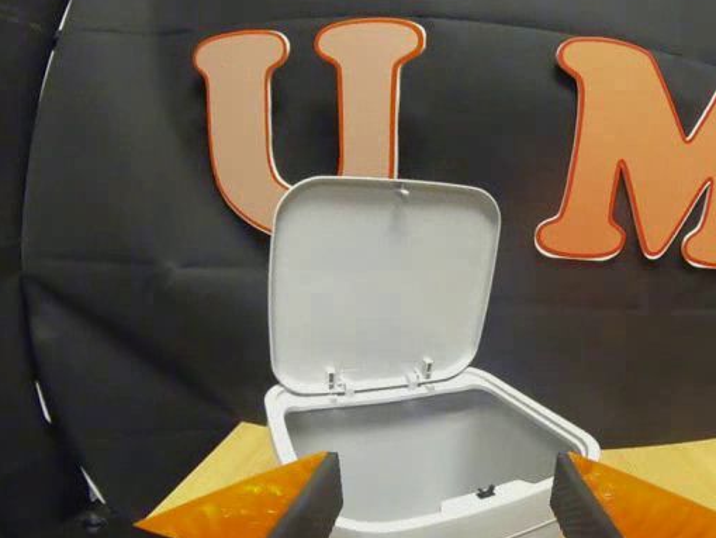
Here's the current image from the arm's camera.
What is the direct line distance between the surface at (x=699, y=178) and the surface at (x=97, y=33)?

Just about 91 centimetres.

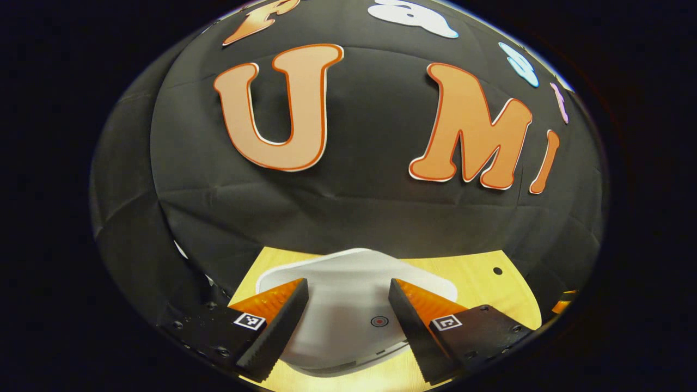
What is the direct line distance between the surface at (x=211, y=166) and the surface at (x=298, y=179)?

Just about 26 centimetres.

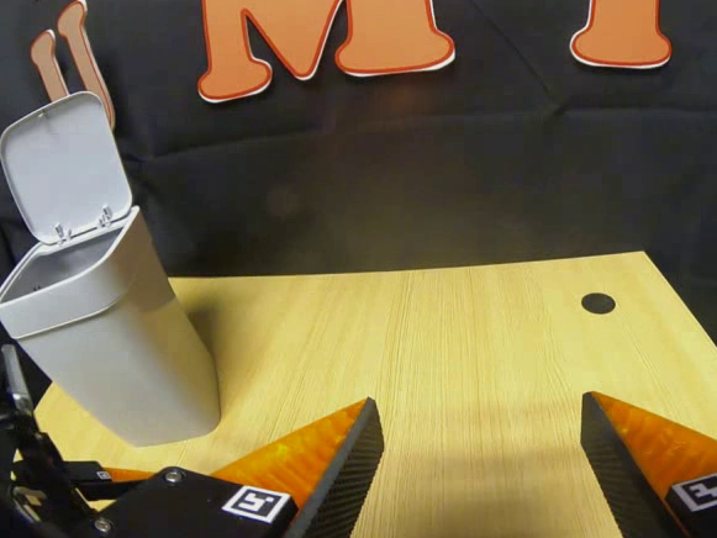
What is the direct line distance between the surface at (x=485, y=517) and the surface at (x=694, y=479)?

Just about 37 centimetres.

